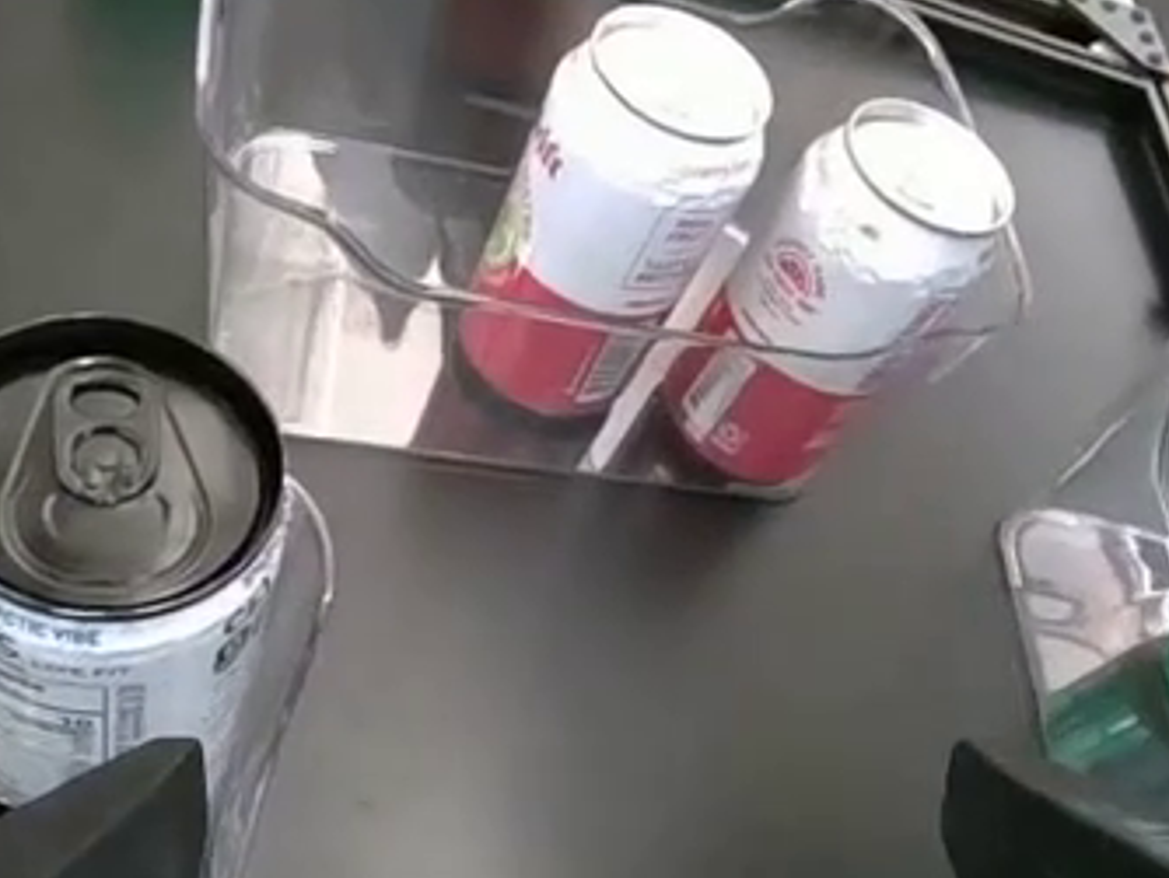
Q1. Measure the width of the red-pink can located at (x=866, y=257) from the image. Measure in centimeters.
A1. approx. 5.9 centimeters

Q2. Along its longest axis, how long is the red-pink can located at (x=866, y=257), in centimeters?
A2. approx. 12.9 centimeters

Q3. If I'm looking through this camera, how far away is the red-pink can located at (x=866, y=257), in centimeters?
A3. approx. 32.3 centimeters

